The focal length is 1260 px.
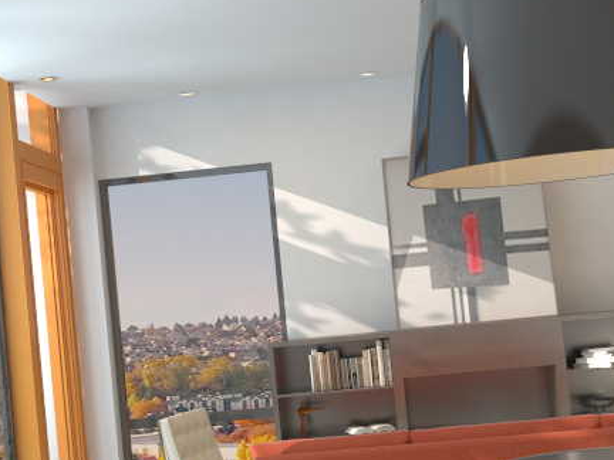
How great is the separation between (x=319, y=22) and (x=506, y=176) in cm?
531

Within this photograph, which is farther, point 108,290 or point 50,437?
point 108,290

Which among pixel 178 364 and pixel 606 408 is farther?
pixel 178 364

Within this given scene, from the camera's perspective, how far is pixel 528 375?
9112mm

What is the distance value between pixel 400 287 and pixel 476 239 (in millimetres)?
691

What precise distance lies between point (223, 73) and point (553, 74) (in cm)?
714

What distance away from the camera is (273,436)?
9.97 meters

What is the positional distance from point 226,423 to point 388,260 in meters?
1.83

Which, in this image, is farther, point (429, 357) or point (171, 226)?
point (171, 226)

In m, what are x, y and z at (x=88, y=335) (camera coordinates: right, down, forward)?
(-1.73, 0.84, 9.92)

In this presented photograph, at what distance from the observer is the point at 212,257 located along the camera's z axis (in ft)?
33.1

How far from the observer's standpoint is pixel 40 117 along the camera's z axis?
32.4 feet

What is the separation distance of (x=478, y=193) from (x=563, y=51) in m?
7.56

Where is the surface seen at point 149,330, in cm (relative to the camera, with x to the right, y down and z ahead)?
(-126, 81, 1009)

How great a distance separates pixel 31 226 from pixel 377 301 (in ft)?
8.91

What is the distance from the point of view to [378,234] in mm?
9922

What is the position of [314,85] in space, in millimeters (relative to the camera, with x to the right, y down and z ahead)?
(61, -1137, 10030)

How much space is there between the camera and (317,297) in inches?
391

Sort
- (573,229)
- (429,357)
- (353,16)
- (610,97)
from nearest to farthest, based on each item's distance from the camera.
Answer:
1. (610,97)
2. (353,16)
3. (429,357)
4. (573,229)

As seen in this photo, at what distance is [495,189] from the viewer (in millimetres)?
9686

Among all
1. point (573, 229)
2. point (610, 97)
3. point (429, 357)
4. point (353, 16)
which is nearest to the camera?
point (610, 97)

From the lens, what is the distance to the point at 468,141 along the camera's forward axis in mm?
2223

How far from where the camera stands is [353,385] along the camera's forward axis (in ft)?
30.6
